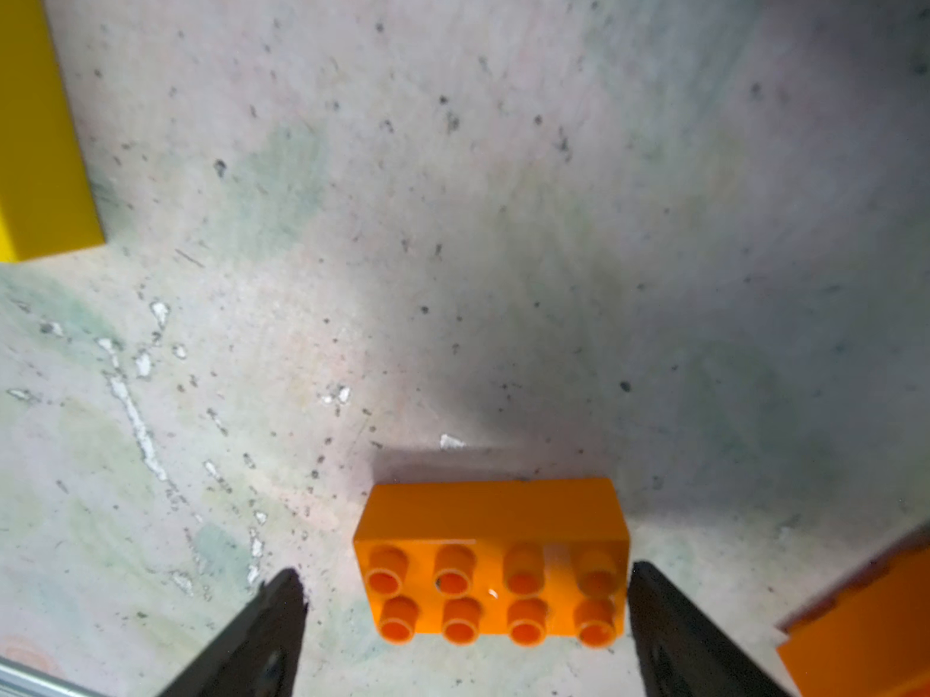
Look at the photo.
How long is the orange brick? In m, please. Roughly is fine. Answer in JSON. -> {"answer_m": 0.06}
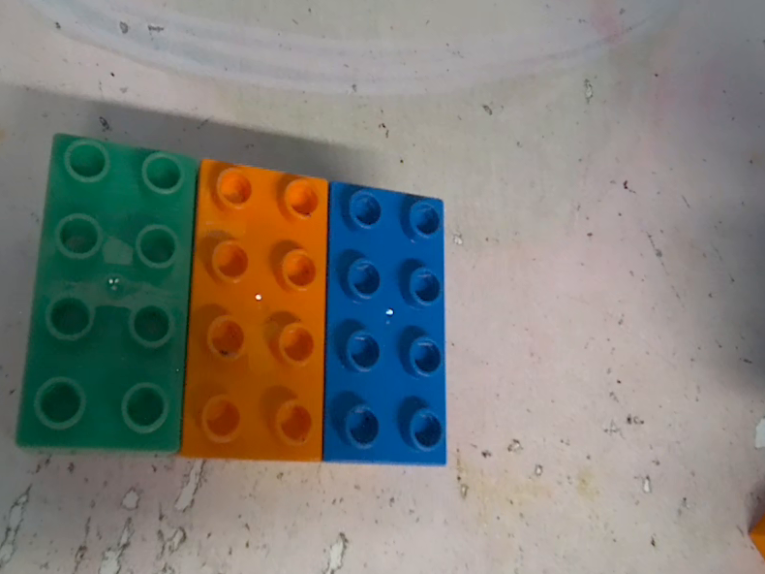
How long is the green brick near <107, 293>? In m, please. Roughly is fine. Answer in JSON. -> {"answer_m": 0.06}
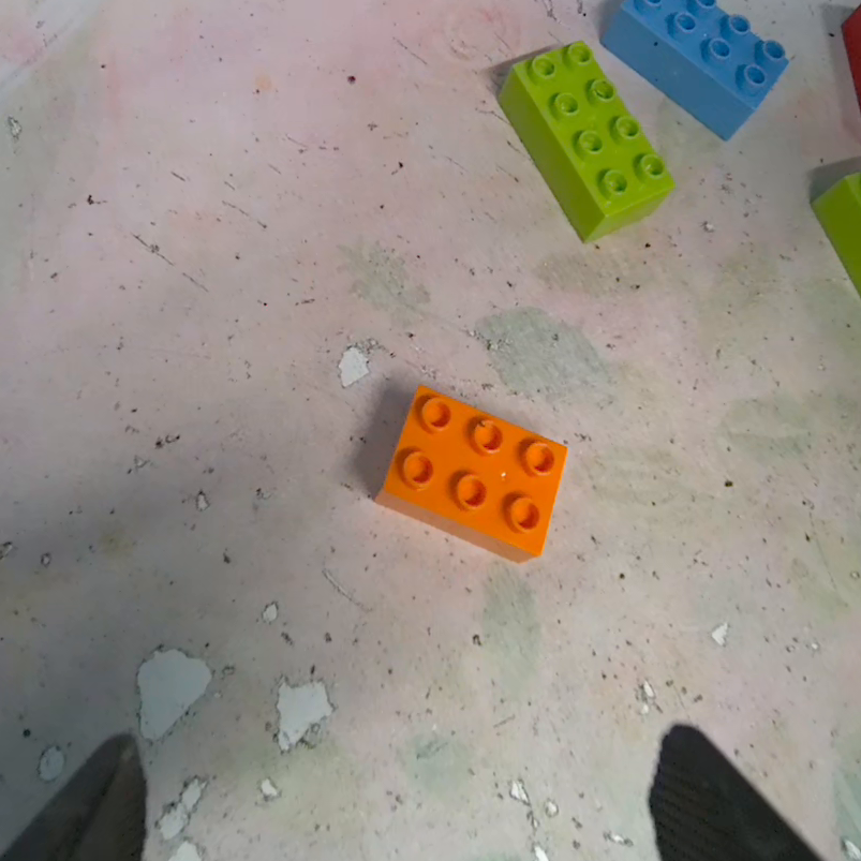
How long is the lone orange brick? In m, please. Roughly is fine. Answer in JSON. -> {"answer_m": 0.05}
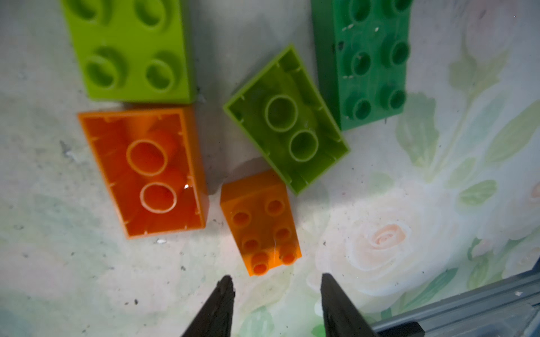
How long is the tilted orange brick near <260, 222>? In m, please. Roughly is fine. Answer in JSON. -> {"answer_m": 0.05}
